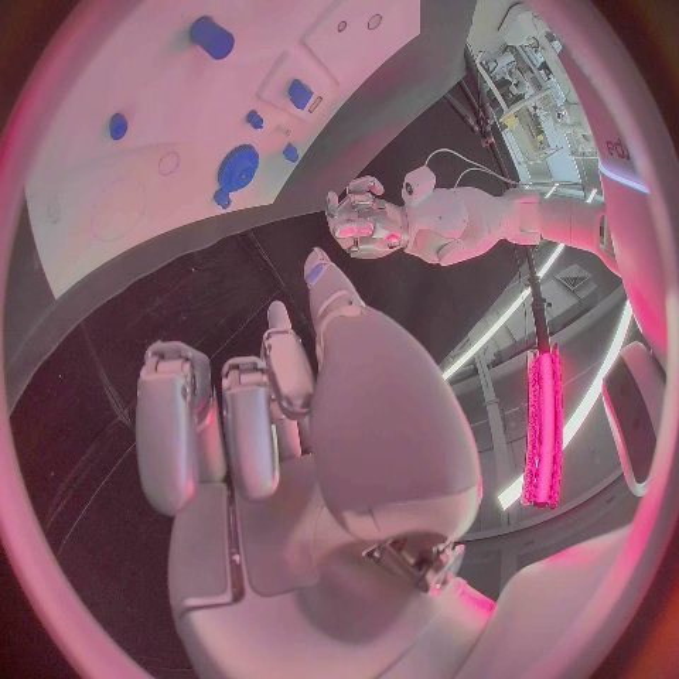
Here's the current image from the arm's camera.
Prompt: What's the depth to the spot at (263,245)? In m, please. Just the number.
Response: 0.9

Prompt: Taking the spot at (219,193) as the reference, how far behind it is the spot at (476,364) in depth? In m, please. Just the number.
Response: 2.1

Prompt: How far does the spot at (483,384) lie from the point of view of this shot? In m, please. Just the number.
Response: 2.1

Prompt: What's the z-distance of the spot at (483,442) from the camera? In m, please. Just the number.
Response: 2.0

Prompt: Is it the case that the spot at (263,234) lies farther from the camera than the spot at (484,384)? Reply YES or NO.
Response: NO

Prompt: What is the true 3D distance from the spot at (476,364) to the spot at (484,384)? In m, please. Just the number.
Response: 0.3

